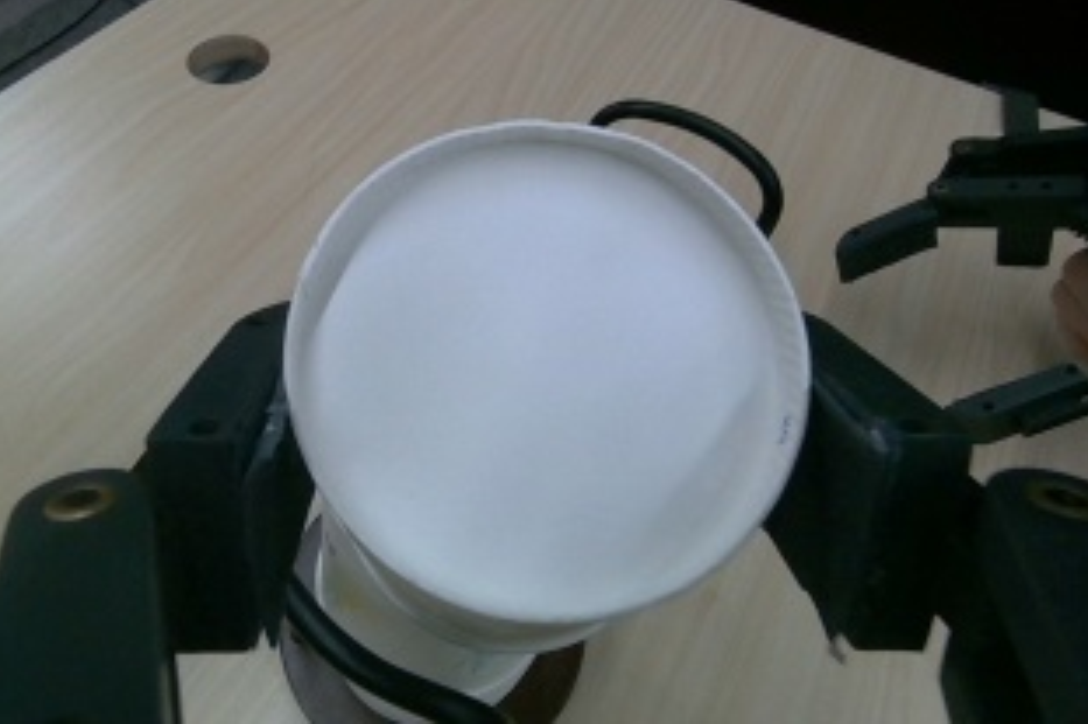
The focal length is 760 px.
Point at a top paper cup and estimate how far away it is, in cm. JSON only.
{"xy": [544, 362], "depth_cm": 7.9}
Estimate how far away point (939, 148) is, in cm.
44.0
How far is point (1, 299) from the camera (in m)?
0.345
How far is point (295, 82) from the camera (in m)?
0.446
